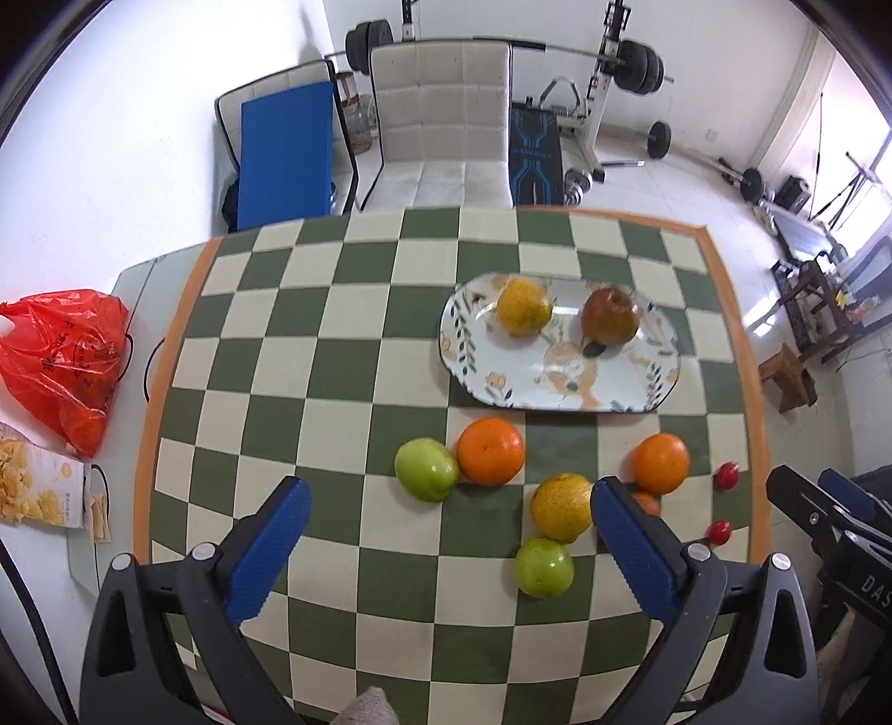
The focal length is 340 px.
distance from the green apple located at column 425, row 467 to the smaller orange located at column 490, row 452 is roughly 6cm
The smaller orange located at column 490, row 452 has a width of 6cm.
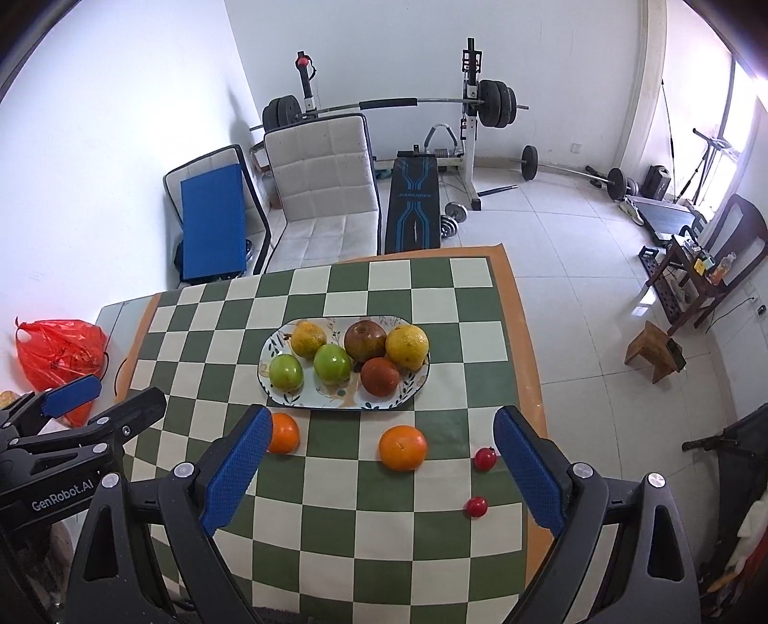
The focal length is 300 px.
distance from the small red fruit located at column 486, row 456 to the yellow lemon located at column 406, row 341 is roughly 19cm
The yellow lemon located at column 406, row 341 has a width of 6cm.
